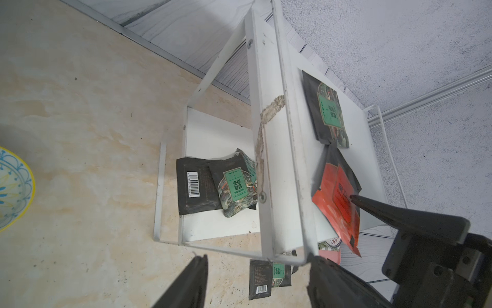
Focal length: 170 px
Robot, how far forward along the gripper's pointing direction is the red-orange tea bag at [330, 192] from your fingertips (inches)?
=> 2.6 in
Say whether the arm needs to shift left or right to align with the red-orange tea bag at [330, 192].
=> right
